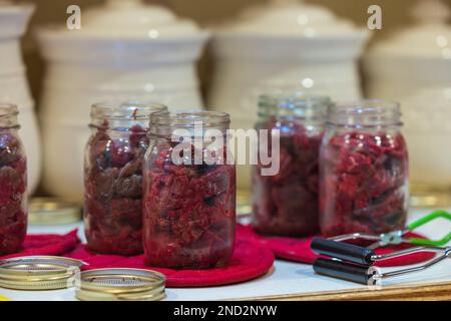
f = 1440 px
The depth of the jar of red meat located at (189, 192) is 154 centimetres.
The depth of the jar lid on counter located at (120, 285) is 147 centimetres.
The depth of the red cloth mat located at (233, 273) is 154 centimetres.
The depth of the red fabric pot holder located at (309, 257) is 164 centimetres.
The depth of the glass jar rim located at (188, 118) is 157 centimetres.
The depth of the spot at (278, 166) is 174 centimetres.
